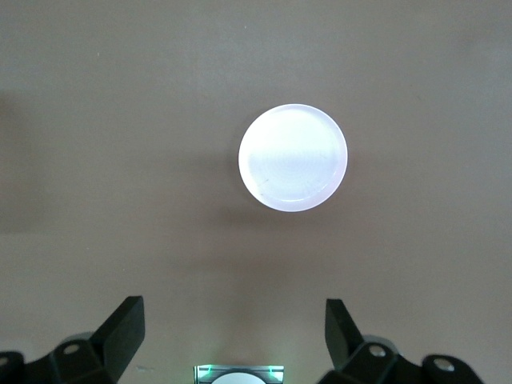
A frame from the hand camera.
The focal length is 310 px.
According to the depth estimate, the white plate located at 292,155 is 21.3 inches from the camera.
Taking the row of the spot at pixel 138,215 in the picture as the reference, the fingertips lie below it.
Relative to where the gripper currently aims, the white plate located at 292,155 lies 2.9 inches to the right and 3.2 inches up.
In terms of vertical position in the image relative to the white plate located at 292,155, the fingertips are further down.
